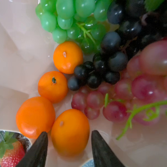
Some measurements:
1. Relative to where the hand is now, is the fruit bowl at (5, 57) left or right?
Left
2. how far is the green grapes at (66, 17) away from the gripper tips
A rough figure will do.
Approx. 0.11 m
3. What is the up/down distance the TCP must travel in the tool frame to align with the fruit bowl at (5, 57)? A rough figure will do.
Up by 0.06 m
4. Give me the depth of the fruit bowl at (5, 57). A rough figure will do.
Approx. 0.13 m
